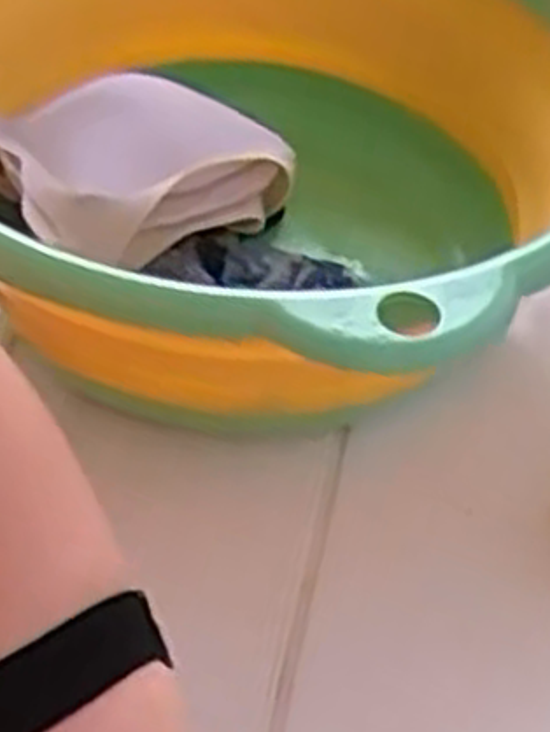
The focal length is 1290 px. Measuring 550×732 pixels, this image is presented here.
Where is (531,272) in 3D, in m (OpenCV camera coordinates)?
(0.096, -0.035, 0.477)

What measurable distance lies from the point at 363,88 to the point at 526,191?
130 mm

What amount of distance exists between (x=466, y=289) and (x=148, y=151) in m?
0.203

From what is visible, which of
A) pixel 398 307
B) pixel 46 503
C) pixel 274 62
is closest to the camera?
pixel 46 503

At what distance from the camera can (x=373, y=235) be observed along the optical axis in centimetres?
71.2

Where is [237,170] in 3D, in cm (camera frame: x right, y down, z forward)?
(-1.7, -9.2, 60.7)

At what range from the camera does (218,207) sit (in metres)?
0.603

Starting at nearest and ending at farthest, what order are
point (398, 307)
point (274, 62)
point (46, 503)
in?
point (46, 503), point (398, 307), point (274, 62)

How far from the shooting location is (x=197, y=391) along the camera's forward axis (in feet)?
1.843

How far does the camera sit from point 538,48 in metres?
0.669

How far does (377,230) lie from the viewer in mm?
713

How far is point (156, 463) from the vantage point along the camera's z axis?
1.941 feet

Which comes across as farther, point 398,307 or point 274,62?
point 274,62

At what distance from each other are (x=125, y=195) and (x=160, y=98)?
6.9 cm

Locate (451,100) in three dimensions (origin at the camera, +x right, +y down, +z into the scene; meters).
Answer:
(0.099, -0.149, 0.720)

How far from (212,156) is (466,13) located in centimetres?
18.6

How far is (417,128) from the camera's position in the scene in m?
0.731

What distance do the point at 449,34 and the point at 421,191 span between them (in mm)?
88

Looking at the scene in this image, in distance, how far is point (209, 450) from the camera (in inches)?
23.51

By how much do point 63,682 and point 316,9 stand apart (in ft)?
1.639

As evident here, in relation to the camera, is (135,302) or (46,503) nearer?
(46,503)

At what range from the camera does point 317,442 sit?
0.599m
